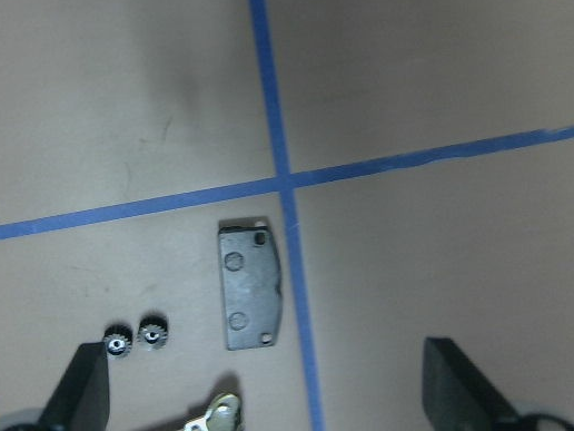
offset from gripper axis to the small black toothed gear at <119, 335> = left 0.086 m; down 0.084 m
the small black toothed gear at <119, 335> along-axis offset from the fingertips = 0.193 m
